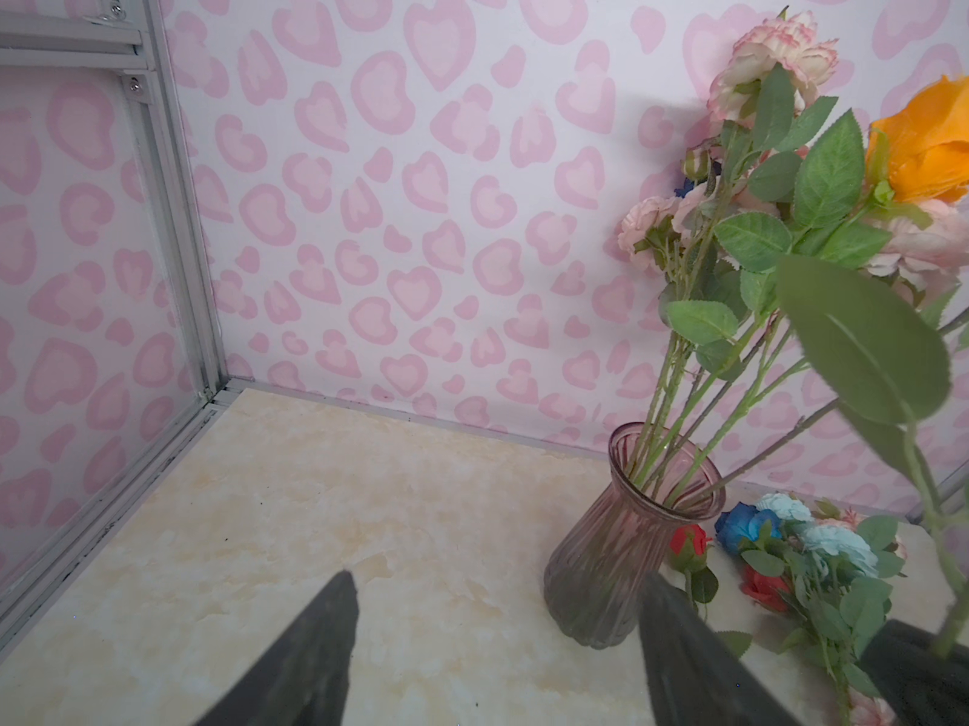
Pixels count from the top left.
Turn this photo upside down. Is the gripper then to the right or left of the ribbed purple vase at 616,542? Right
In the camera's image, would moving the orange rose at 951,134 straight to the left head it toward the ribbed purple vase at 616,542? Yes
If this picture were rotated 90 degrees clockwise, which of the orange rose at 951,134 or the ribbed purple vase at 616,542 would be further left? The ribbed purple vase
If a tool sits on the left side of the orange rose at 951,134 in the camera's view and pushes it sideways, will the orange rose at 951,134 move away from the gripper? Yes
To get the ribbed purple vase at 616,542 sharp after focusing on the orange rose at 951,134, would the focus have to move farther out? Yes
